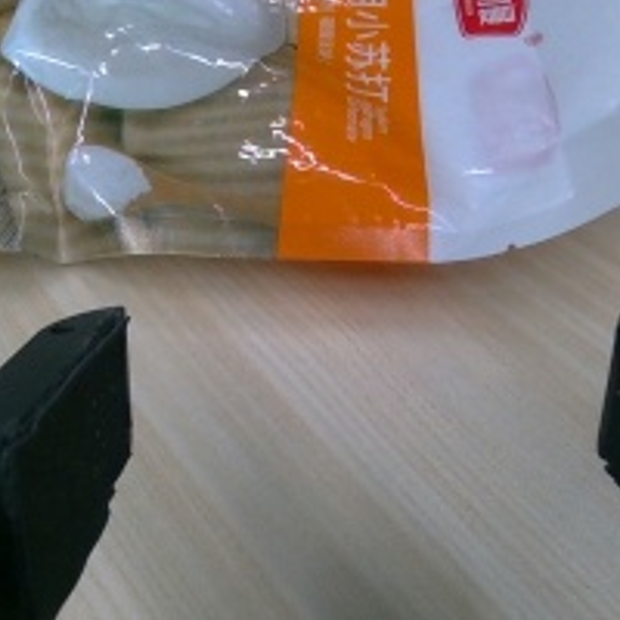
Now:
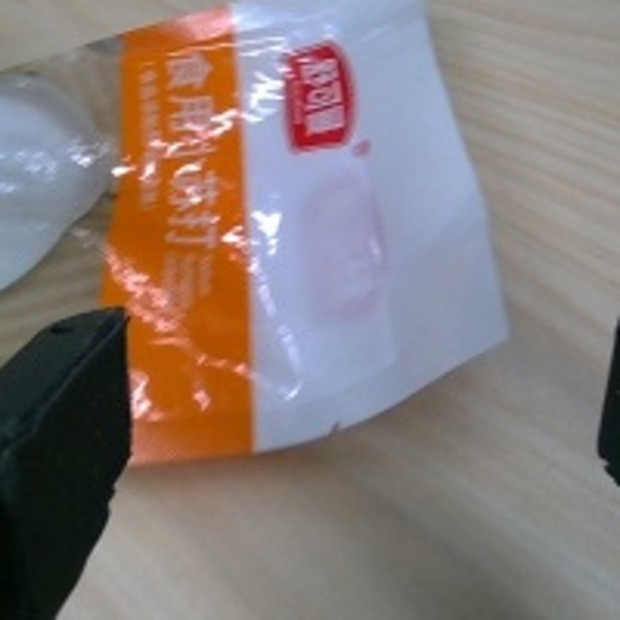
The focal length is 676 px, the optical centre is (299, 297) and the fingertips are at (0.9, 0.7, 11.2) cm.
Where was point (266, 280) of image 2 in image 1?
[439, 133]
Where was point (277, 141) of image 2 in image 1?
[449, 26]
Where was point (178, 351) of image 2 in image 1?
[360, 174]
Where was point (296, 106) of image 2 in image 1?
[467, 2]
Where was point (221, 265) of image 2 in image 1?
[396, 115]
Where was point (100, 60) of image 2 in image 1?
out of view
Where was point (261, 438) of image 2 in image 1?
[436, 253]
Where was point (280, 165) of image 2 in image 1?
[452, 46]
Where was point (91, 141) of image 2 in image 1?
out of view
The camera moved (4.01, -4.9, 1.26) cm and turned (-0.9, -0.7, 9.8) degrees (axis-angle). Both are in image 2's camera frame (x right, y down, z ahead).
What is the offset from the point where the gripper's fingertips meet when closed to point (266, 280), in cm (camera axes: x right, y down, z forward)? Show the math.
In image 1: (439, 133)
Lens distortion: small
With the camera's turn undone = (439, 133) rotated by (0.9, 0.7, -9.8) degrees = (417, 99)
Parallax in y = 99 - 280 = -181 px
Pixels from centre = 99 - 297 = -198 px
Depth = (focal length * move down - pixels from centre * move ahead) / parallax = (676 * (-4.9) - (-198) * 1.26) / (-181) = (-3312.4 - (-249.48)) / (-181) = -3062.92 / (-181) = 16.9 cm
Right of the camera = (x - centre x) * depth / focal length = (266 - 299) * 16.9 / 676 = -0.8 cm
Down from the camera = (y - centre y) * depth / focal length = (280 - 297) * 16.9 / 676 = -0.4 cm
Offset = (right, down, depth) - fingertips = (-0.8, -0.4, 16.9) - (0.9, 0.7, 11.2) = (-1.7, -1.1, 5.7) cm
Between the fingers? no
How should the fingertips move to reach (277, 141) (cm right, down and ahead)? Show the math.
In image 1: (449, 26)
Lens distortion: small
With the camera's turn undone = (449, 26) rotated by (0.9, 0.7, -9.8) degrees = (409, -10)
Parallax in y = -10 - 141 = -151 px
Pixels from centre = -10 - 297 = -307 px
Depth = (focal length * move down - pixels from centre * move ahead) / parallax = (676 * (-4.9) - (-307) * 1.26) / (-151) = (-3312.4 - (-386.82)) / (-151) = -2925.58 / (-151) = 19.4 cm
Right of the camera = (x - centre x) * depth / focal length = (277 - 299) * 19.4 / 676 = -0.6 cm
Down from the camera = (y - centre y) * depth / focal length = (141 - 297) * 19.4 / 676 = -4.5 cm
Offset = (right, down, depth) - fingertips = (-0.6, -4.5, 19.4) - (0.9, 0.7, 11.2) = (-1.5, -5.2, 8.2) cm
Between the fingers? no
